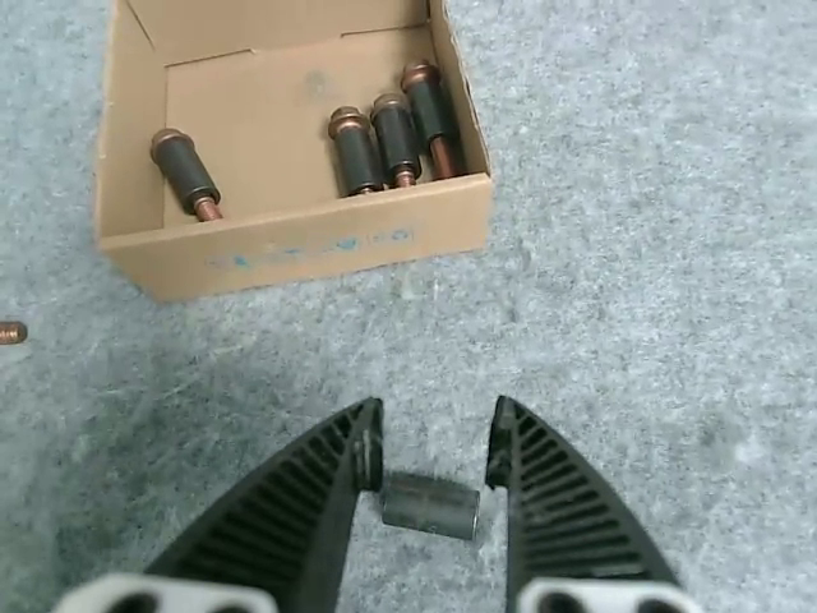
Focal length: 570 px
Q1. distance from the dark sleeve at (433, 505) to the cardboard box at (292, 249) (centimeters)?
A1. ~11.4 cm.

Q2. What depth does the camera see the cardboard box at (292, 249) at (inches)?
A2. ~9.3 in.

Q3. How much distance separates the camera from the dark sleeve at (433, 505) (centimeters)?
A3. ~20.7 cm.

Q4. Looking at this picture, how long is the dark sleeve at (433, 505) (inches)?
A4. ~1.4 in.

